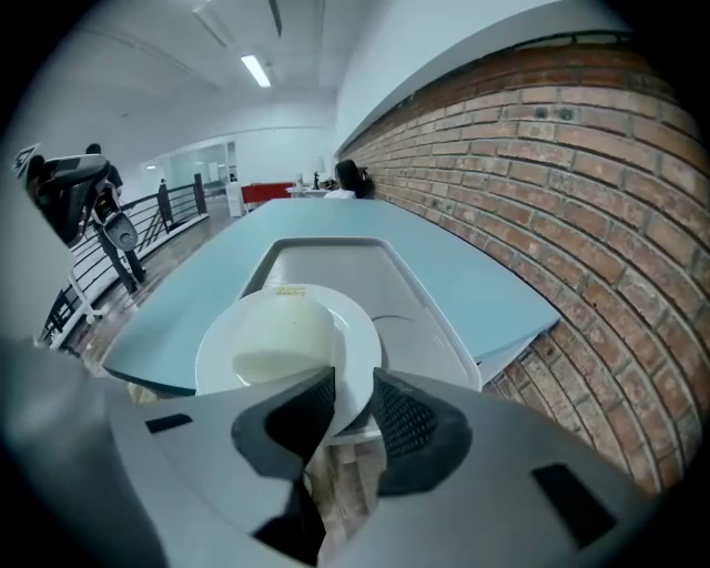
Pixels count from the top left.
**Which lies at the greater depth: point (348, 376) or point (338, 332)?**
point (338, 332)

**So how far away from us is point (257, 191) in this picture?**
306.1 centimetres

**Guess how far point (485, 371) is from the lens.**
37.4 centimetres

